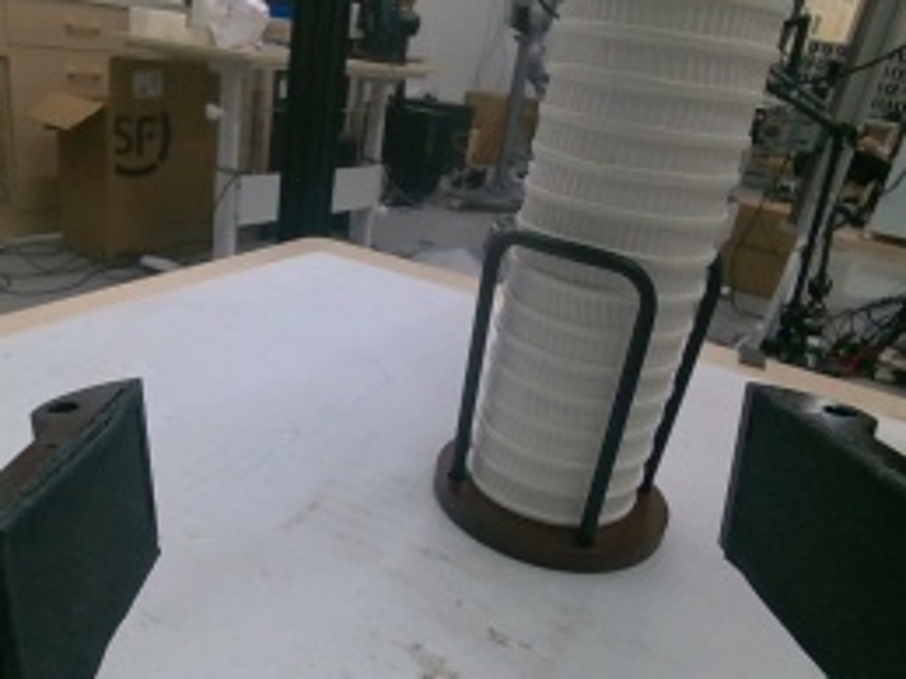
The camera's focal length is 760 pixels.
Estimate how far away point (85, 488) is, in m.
0.080
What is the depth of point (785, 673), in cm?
27.4
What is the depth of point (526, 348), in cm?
30.2
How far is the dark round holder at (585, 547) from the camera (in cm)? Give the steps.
True size ≈ 12.7 cm
Edges: (536, 565), (605, 254)
Apparent size = sqrt((605 - 536)^2 + (565 - 254)^2) = 319 px
Distance from the camera = focal length * true size / apparent size = 760 * 12.7 / 319 = 30.3 cm
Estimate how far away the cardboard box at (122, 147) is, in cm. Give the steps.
True size ≈ 60.4 cm
Edges: (122, 57), (122, 253)
Apparent size = 253 - 57 = 196 px
Distance from the camera = focal length * true size / apparent size = 760 * 60.4 / 196 = 234.2 cm
